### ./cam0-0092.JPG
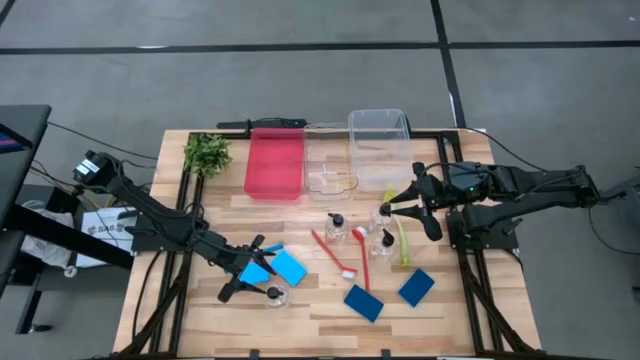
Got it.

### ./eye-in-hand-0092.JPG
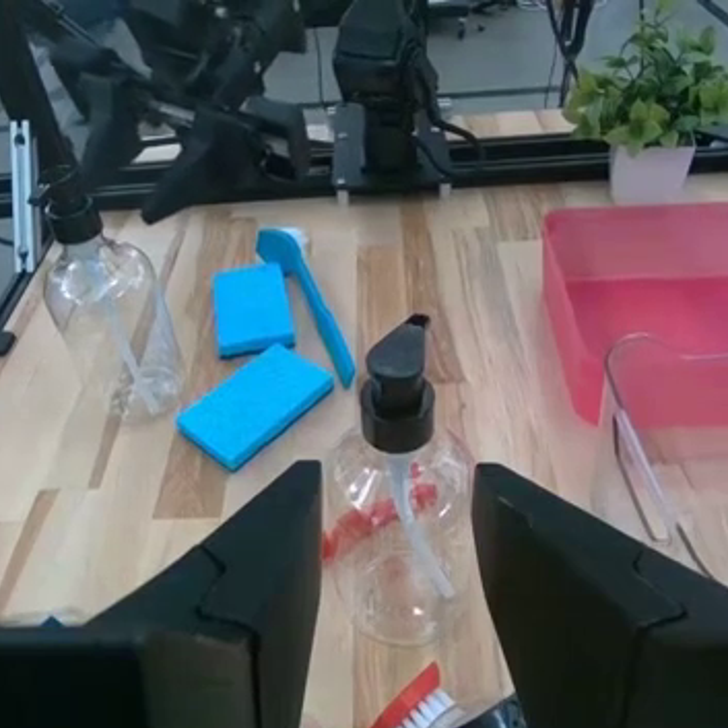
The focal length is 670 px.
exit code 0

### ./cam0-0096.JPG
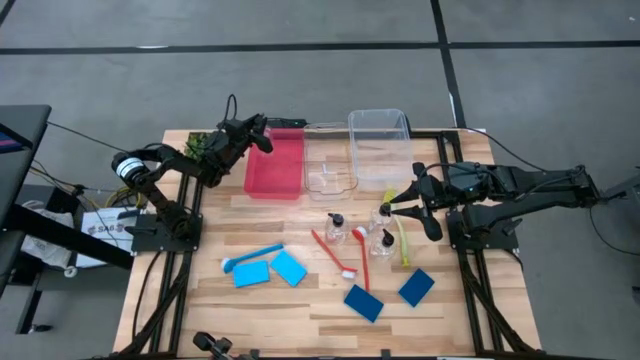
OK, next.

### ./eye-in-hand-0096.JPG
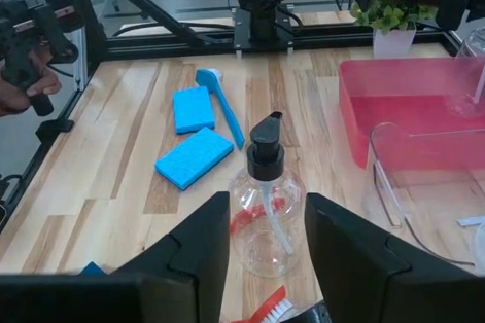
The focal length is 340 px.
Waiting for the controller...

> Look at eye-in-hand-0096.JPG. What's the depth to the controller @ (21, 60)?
15.1 inches
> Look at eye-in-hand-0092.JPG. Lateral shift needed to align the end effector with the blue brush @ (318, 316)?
1.0 inches left
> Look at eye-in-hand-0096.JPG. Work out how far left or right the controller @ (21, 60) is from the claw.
10.3 inches left
